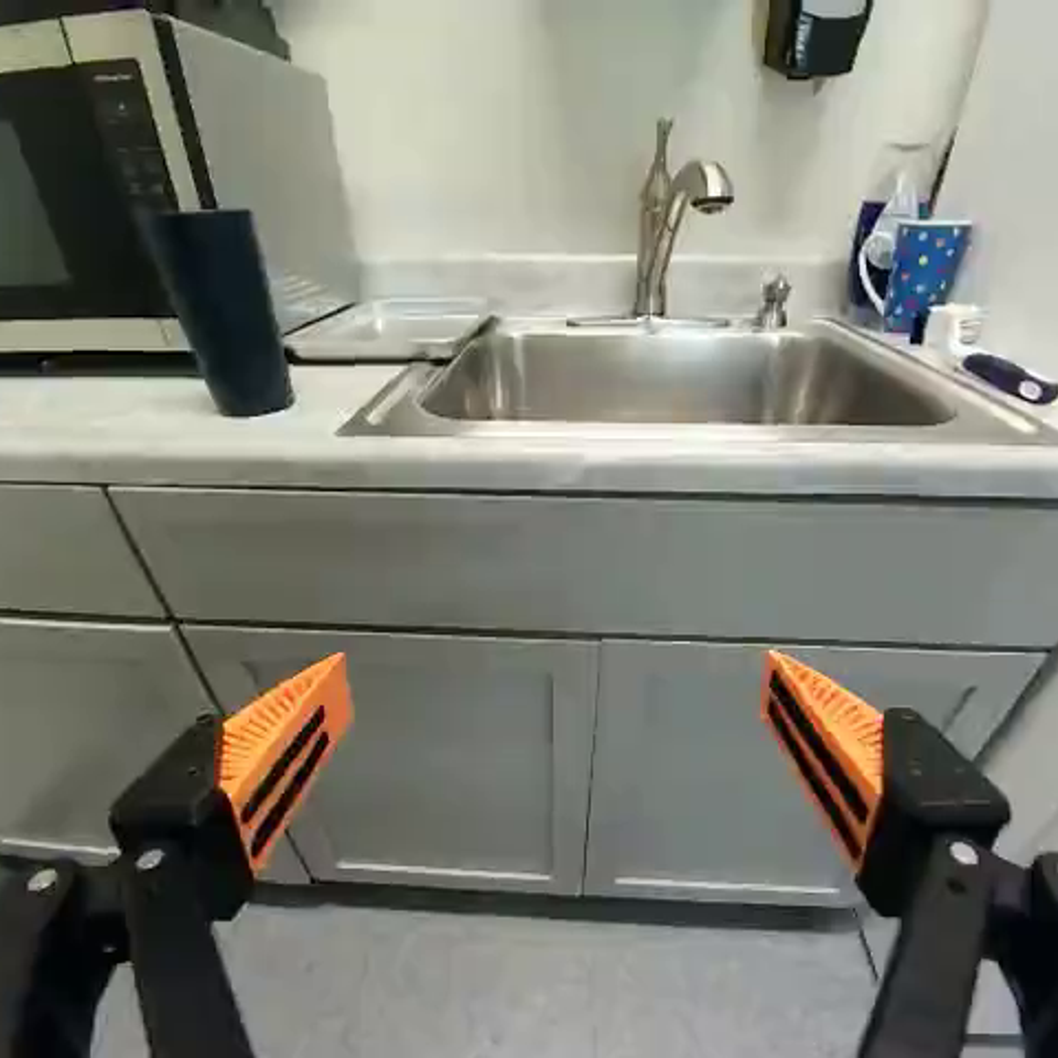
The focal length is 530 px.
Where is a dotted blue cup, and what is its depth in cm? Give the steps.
Location: (931, 247)
Edges: (893, 269), (953, 281)
Size in pixels = √((953 − 893)² + (281 − 269)²) = 61 px
Real size ≈ 8.2 cm
Depth = focal length × real size ÷ size in pixels = 530 × 8.2 ÷ 61 = 71.2 cm
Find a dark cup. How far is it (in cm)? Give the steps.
Location: (206, 252)
Edges: (181, 321), (271, 298)
Size in pixels = √((271 − 181)² + (321 − 298)²) = 93 px
Real size ≈ 7.8 cm
Depth = focal length × real size ÷ size in pixels = 530 × 7.8 ÷ 93 = 44.5 cm
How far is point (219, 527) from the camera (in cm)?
50.0
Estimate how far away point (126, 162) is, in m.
0.500
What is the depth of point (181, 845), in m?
0.108
